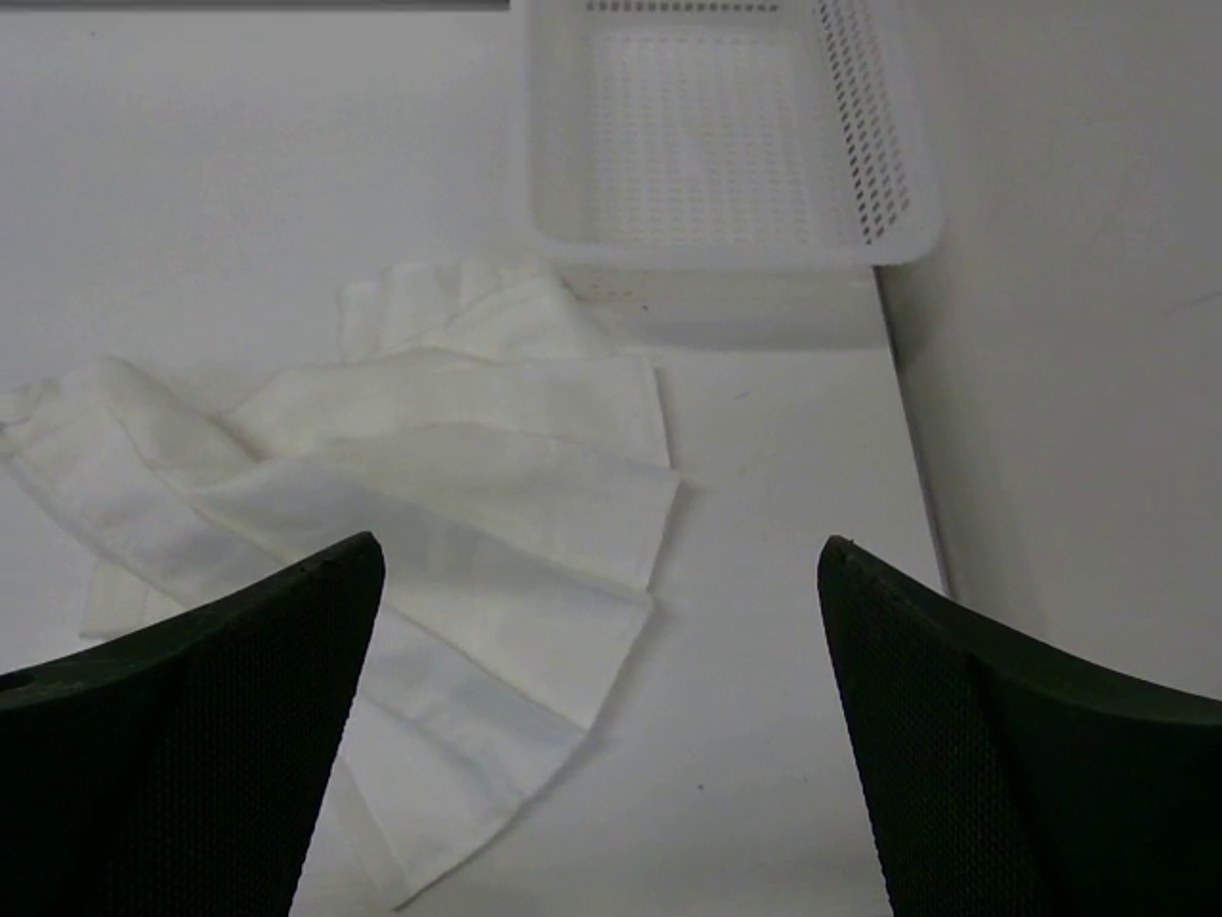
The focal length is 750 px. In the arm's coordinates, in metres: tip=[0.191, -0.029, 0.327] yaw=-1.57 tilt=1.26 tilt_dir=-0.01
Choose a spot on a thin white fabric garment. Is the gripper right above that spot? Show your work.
Thin white fabric garment: pixel (499, 650)
Spot straight below the gripper: (602, 684)
Error right in the image ≈ -0.058 m
Error up in the image ≈ 0.016 m
Image right, in the arm's axes = (cos(yaw), sin(yaw)) = (cos(-1.57), sin(-1.57)) = (0.001, -1.000)
Image up, in the arm's axes = (-sin(yaw), cos(yaw)) = (1.000, 0.001)
Move = error right × image right + error up × image up = -0.058 × (0.001, -1.000) + 0.016 × (1.000, 0.001) = (0.016, 0.058) m
New position = tip + move = (0.191, -0.029) + (0.016, 0.058) = (0.207, 0.029) m
Length of the move = √(0.016² + 0.058²) = 0.060 m
Lined up (within 0.02 m)? 0.060 ≥ 0.02, so no
